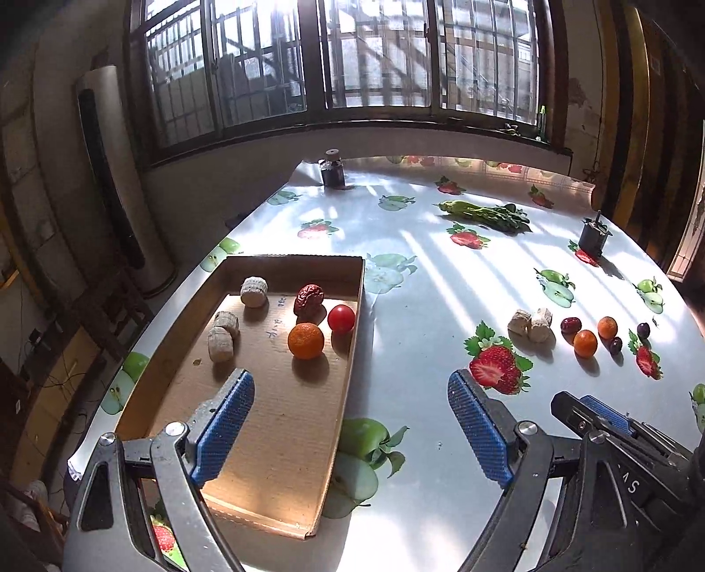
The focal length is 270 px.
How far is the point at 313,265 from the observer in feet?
1.151

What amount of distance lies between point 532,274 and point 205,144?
1.844 m

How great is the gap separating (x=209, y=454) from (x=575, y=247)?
624mm

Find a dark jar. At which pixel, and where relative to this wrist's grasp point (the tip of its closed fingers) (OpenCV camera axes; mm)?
(333, 173), offset (-47, -349, 510)

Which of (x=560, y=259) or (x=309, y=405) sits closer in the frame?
(x=309, y=405)

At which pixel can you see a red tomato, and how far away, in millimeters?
(340, 318), 278 millimeters

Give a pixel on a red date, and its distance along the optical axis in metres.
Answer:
(308, 297), 0.302 metres

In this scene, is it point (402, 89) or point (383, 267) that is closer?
point (383, 267)

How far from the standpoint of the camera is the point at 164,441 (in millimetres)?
62

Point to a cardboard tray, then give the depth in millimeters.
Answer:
[281,496], 164 millimeters

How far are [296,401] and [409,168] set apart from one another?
65.4 centimetres

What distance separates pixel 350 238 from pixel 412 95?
1.203 meters

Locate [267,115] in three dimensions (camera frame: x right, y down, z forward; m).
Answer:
(-0.516, -1.105, 1.330)

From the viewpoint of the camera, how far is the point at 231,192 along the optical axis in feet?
4.750

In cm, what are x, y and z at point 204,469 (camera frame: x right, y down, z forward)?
(-4.5, 5.3, 6.1)

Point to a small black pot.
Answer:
(593, 236)

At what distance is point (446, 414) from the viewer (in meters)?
0.212

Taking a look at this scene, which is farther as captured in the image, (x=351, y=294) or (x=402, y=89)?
(x=402, y=89)

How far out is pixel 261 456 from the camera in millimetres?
190

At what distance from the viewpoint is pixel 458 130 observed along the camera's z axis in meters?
1.053

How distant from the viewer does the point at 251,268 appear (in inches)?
14.35

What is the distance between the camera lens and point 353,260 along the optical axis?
0.338 meters
